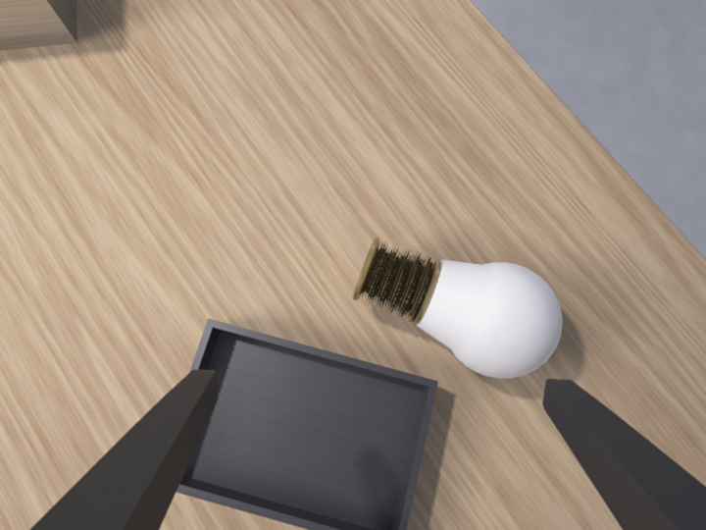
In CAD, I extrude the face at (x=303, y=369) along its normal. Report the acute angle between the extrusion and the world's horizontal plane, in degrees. 90
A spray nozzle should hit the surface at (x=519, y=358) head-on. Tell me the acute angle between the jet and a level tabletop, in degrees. 43
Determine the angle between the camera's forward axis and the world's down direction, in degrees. 15
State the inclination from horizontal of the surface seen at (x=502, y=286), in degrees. 28
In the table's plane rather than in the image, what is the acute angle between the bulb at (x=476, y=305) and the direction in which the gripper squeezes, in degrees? 19
